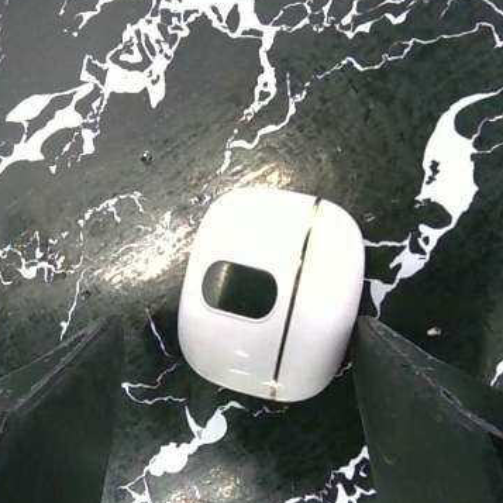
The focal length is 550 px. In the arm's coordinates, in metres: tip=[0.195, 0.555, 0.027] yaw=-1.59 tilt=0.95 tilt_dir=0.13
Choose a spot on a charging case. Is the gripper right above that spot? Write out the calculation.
Charging case: at (272, 293)
Going straight down, the gripper lands at: (232, 328)
Gap right in the picture ≈ 0.013 m
Gap up in the picture ≈ 0.009 m
Picture right, in the arm's axes = (cos(yaw), sin(yaw)) = (cos(-1.59), sin(-1.59)) = (-0.019, -1.000)
Picture up, in the arm's axes = (-sin(yaw), cos(yaw)) = (1.000, -0.019)
Move = gap right × picture right + gap up × picture up = 0.013 × (-0.019, -1.000) + 0.009 × (1.000, -0.019) = (0.009, -0.013) m
Goal = tip + move = (0.195, 0.555) + (0.009, -0.013) = (0.204, 0.542) m
Distance to move = √(0.009² + (-0.013)²) = 0.016 m
Lined up (within 0.02 m)? 0.016 < 0.02, so yes
